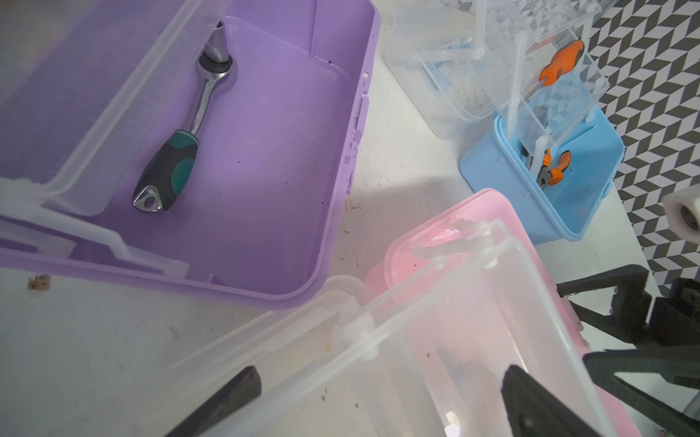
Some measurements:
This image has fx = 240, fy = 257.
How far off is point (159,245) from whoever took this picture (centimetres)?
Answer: 17.6 cm.
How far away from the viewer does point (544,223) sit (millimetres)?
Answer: That's 293 mm.
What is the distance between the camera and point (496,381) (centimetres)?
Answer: Close to 21.7 cm.
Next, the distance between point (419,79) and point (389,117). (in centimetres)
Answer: Close to 6.1 cm.
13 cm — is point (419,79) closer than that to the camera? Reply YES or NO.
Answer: NO.
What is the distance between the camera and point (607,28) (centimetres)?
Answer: Close to 53.8 cm.
